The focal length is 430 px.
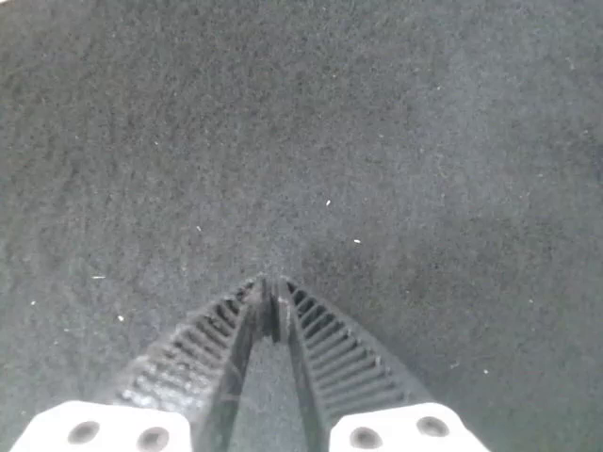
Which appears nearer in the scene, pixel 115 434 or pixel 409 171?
pixel 115 434

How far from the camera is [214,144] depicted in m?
0.157

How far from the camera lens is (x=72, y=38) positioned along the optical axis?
162mm

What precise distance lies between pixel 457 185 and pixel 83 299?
0.140 metres

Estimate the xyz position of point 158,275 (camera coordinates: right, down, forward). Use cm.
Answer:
(-4.8, 1.9, 15.0)

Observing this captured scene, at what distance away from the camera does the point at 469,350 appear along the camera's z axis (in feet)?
0.492

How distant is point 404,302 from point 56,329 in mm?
123

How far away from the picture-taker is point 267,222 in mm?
154

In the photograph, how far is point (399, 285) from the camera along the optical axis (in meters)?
0.153

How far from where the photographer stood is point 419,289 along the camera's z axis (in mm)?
153

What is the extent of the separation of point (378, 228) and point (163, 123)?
87 millimetres

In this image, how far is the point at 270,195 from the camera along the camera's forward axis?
0.156 meters

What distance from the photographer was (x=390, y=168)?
0.159m

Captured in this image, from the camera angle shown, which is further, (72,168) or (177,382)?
(72,168)

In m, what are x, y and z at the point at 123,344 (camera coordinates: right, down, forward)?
(-0.059, 0.042, 0.147)

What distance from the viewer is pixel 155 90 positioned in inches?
6.18

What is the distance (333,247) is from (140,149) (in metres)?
0.078

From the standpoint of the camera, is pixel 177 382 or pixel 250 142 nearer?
pixel 177 382

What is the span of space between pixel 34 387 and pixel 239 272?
0.269 ft

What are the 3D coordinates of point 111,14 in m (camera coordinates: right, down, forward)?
(-0.069, -0.077, 0.161)
